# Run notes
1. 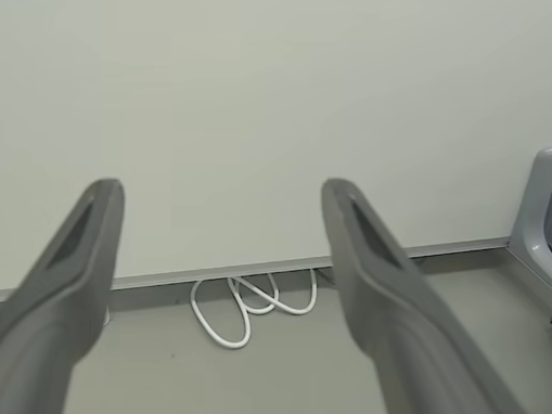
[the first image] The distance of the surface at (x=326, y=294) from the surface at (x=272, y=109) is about 34.2 centimetres.
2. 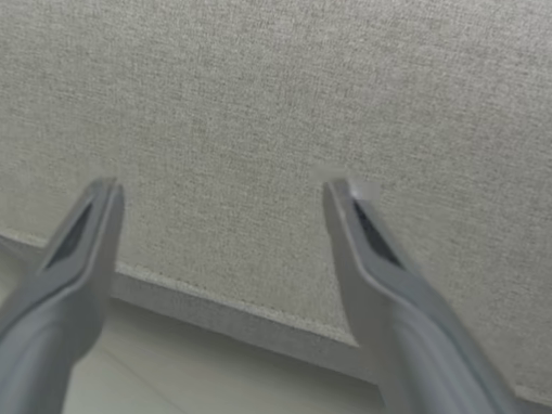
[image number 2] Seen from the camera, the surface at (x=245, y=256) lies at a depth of 30.1 centimetres.
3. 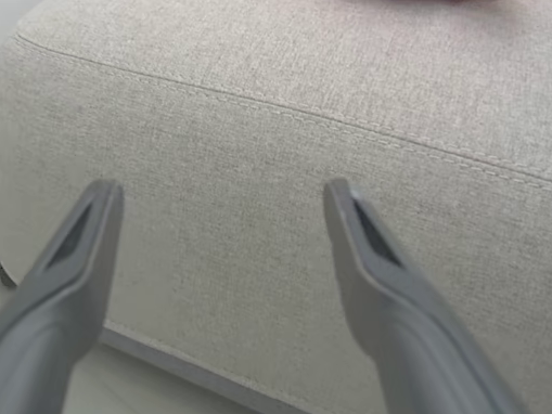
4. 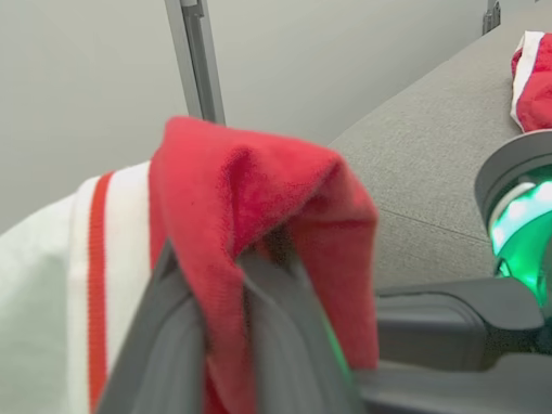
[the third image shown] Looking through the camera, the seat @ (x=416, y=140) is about 27.8 centimetres away.
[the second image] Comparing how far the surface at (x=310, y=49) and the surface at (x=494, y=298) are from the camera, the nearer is the surface at (x=310, y=49).
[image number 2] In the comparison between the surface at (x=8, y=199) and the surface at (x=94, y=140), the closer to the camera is the surface at (x=94, y=140).
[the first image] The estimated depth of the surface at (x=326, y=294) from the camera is 86.4 centimetres.
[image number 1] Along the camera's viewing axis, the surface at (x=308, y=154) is 70.7 centimetres out.
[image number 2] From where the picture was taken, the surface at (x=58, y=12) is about 24.4 centimetres away.
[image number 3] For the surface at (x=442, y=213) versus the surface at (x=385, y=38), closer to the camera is the surface at (x=442, y=213).
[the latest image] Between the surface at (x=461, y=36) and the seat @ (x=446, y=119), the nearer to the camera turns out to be the seat @ (x=446, y=119).
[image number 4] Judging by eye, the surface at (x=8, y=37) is 50.6 centimetres from the camera.
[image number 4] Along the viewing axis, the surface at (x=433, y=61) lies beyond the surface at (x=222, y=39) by 57.7 centimetres.
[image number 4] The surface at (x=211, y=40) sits 72.7 centimetres from the camera.
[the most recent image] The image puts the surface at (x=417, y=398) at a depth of 9.8 centimetres.
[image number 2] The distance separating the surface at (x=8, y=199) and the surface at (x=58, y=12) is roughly 14.0 centimetres.
